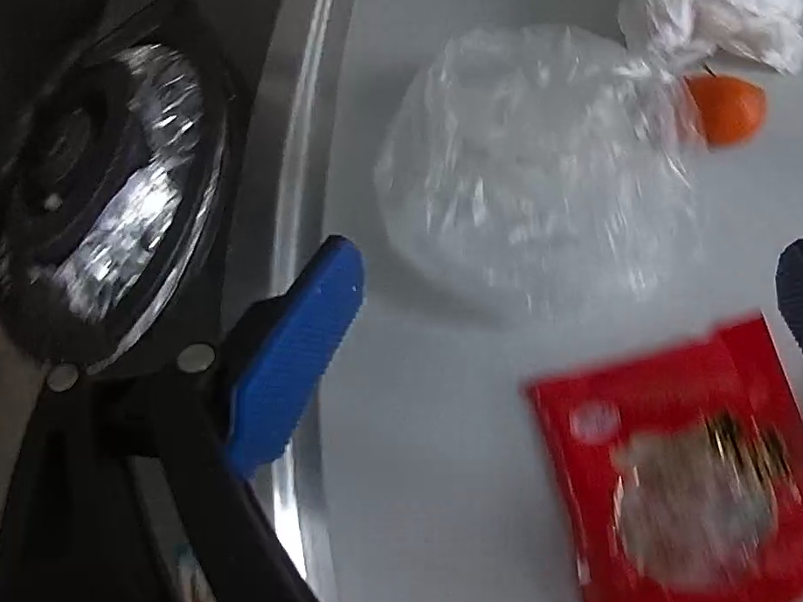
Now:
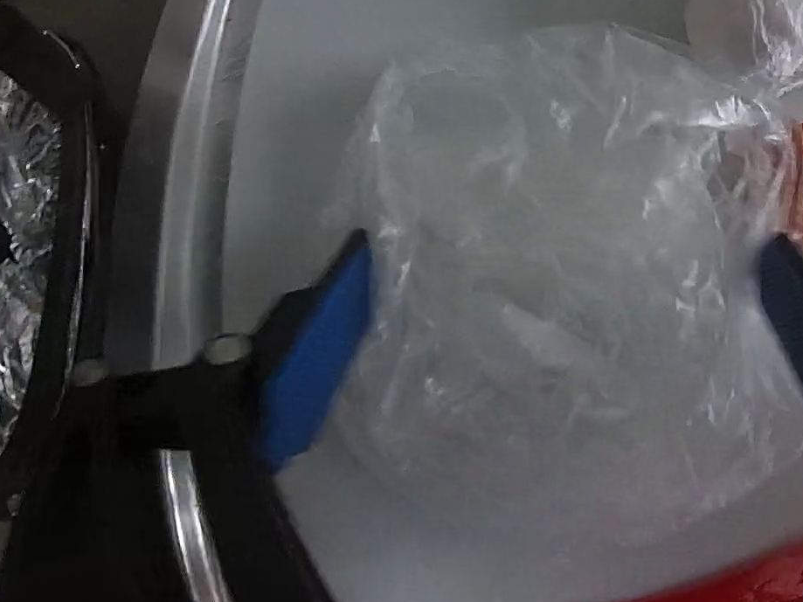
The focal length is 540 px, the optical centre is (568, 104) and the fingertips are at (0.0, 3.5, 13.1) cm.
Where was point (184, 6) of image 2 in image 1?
[295, 10]
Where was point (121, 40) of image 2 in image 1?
[245, 30]
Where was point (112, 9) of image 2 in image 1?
[234, 6]
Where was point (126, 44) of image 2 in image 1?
[249, 33]
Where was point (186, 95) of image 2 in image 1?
[303, 65]
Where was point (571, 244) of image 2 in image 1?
[546, 139]
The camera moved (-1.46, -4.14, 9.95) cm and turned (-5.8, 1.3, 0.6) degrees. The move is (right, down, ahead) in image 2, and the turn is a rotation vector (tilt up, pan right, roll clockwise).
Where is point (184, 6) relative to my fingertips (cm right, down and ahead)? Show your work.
In image 1: (295, 10)
Lens distortion: too large to triangulate
Depth ≈ 16.7 cm
Right of the camera ≈ -14.8 cm
Down from the camera ≈ -3.8 cm
From the fingertips = (right, down, depth) - fingertips = (-14.8, -3.8, 16.7) - (0.0, 3.5, 13.1) = (-14.8, -7.3, 3.6) cm
Between the fingers? no
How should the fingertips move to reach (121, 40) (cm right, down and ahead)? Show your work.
In image 1: (245, 30)
Lens distortion: too large to triangulate
Depth ≈ 15.9 cm
Right of the camera ≈ -17.8 cm
Down from the camera ≈ -2.6 cm
From the fingertips = (right, down, depth) - fingertips = (-17.8, -2.6, 15.9) - (0.0, 3.5, 13.1) = (-17.8, -6.1, 2.8) cm
Between the fingers? no
